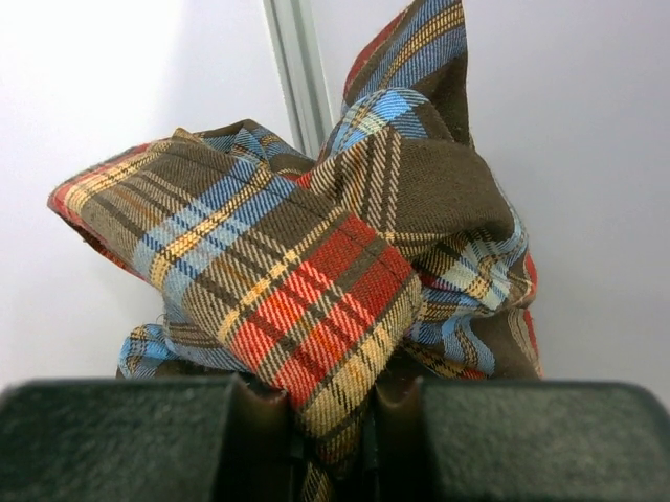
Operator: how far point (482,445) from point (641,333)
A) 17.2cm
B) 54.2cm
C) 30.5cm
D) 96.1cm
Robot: C
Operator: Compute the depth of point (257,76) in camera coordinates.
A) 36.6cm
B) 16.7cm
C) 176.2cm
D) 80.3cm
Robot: A
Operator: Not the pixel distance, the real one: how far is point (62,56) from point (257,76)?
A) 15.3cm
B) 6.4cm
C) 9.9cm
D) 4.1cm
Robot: A
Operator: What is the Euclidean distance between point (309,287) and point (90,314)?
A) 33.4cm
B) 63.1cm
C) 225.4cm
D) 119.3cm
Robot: A
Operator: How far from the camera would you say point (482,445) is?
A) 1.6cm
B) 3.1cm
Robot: B
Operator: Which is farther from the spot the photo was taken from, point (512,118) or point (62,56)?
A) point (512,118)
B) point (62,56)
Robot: B
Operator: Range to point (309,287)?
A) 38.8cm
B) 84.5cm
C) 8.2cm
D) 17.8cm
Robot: C
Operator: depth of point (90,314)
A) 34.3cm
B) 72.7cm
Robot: A
